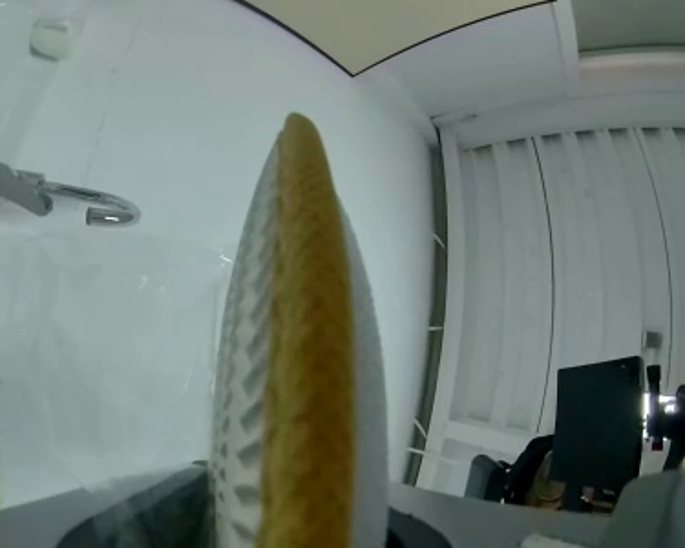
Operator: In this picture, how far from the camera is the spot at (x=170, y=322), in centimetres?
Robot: Estimated at 44.6 cm.
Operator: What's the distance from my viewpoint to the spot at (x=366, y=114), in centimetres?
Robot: Its depth is about 119.4 cm.
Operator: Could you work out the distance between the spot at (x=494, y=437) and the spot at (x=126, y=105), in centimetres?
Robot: Straight line: 187.6 cm.
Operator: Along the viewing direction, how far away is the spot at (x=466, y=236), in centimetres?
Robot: Roughly 176.0 cm.
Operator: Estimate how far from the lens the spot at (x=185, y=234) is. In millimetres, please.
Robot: Maybe 492 mm.
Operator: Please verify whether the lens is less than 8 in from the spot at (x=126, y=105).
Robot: No.
